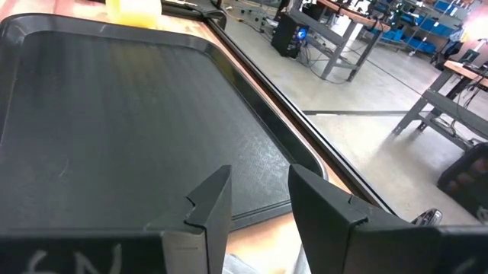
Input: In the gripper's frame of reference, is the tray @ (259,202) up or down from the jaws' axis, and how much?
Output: 10.7 cm down
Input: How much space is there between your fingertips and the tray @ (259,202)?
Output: 17.3 cm
